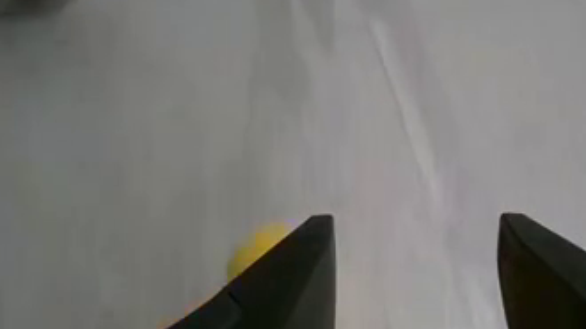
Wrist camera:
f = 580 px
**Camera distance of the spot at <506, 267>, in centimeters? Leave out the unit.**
9.5

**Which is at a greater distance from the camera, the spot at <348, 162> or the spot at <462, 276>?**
spot at <348, 162>

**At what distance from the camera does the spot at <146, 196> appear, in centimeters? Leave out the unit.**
36.6

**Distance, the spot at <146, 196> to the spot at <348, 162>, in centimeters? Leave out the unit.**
12.5

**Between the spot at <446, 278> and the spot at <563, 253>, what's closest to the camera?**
spot at <563, 253>

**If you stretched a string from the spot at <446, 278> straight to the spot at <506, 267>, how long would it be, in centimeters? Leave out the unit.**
23.2

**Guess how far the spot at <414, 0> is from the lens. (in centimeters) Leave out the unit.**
44.3

